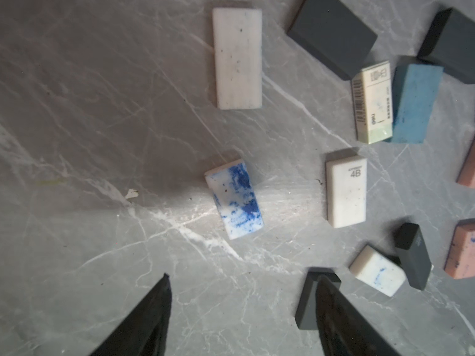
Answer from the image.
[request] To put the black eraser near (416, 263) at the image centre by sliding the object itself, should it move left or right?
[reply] left
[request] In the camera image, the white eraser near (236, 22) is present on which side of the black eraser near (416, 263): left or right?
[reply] left
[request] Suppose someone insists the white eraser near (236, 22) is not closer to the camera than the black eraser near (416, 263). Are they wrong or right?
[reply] wrong
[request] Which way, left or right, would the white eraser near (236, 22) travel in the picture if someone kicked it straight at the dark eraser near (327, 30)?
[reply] right
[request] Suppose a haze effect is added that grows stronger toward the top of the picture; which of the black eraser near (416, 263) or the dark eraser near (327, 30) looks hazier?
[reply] the dark eraser
